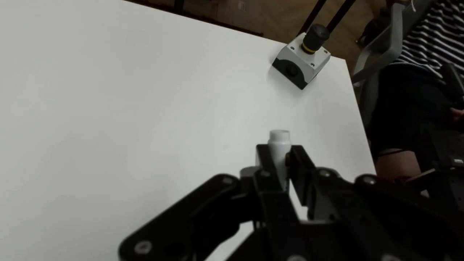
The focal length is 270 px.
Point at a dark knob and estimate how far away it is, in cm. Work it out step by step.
Position in the image: (314, 38)
Edges: (307, 32), (322, 45)
Span in the image = √((322 - 307)² + (45 - 32)²) = 20 px
Physical span ≈ 3.5 cm
Distance from the camera = focal length × physical span / span in the image = 270 × 3.5 / 20 = 47.2 cm
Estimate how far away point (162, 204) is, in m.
0.341
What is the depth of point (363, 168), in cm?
47.1
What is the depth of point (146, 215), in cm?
33.0
